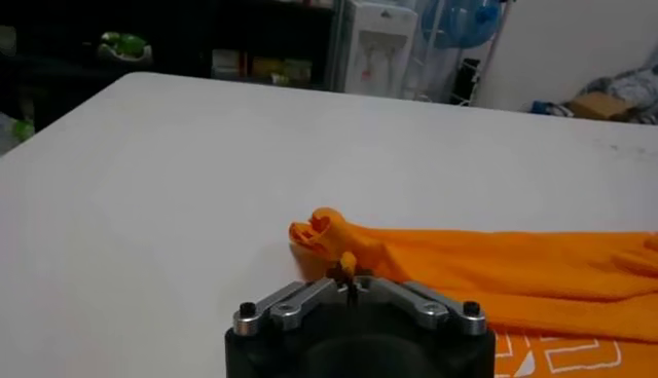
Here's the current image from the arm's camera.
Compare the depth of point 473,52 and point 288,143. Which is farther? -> Point 473,52
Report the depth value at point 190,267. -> ~246 millimetres
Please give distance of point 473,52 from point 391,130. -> ~1796 millimetres
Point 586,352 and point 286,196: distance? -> ~274 millimetres
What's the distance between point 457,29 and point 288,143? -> ~1434 millimetres
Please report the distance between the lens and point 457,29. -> ~1530 millimetres
